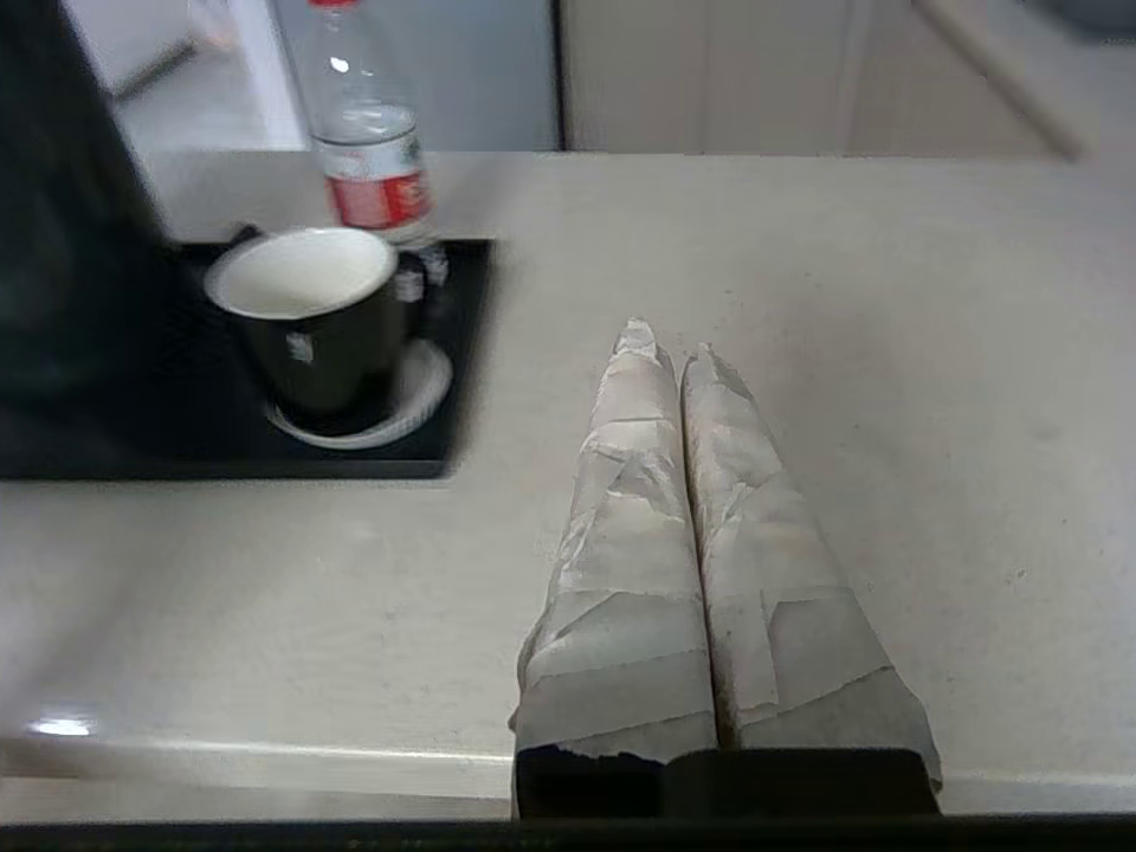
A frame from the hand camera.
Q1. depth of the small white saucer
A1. 18.4 inches.

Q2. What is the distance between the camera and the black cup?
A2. 16.6 inches.

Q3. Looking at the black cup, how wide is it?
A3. 3.4 inches.

